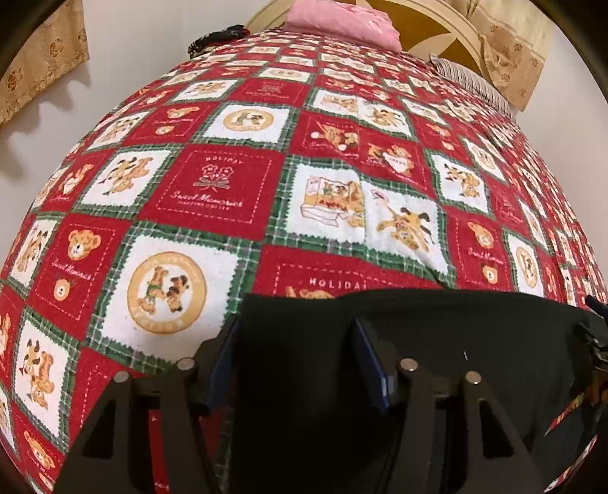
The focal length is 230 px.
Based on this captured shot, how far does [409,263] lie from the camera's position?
5.75 inches

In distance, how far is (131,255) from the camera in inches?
4.79

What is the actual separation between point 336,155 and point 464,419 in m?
0.205

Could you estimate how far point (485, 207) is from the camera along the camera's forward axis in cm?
19.1

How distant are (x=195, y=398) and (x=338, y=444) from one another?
67mm

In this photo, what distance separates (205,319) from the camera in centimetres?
11.2

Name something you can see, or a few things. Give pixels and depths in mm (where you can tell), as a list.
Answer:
- cream headboard (456, 34)
- pink pillow (342, 19)
- black pants (436, 342): 114 mm
- striped pillow (467, 76)

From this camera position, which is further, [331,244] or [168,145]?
[168,145]

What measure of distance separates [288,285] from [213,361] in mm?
64

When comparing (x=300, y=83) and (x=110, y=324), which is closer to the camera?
(x=110, y=324)

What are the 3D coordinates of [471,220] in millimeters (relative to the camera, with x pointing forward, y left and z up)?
(177, -169, 38)

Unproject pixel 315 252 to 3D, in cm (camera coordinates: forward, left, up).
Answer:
(14.1, -1.1, 0.5)

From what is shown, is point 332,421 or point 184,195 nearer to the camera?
point 332,421

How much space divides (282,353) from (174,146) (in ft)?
0.650

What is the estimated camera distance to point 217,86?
0.825 ft

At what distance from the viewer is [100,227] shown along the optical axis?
12.7 centimetres

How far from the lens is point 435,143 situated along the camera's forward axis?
0.772 feet

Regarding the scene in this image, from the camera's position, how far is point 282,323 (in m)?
0.109
